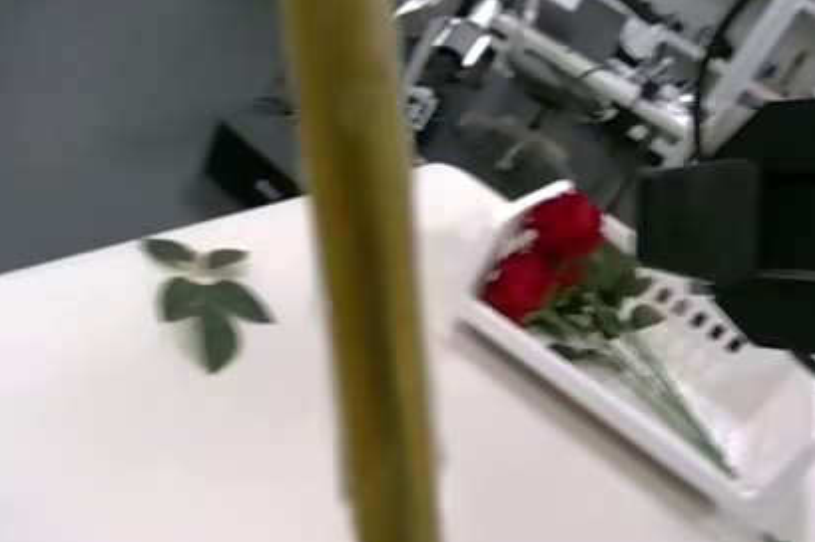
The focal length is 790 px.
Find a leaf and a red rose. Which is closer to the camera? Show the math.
Leaf: at (224, 297), depth ≈ 64.5 cm
Red rose: at (566, 226), depth ≈ 82.5 cm
Compare the depths: 64.5 < 82.5
Closer: leaf
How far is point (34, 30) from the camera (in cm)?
282.7
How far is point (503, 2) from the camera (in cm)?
220.3
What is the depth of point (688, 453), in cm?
71.4
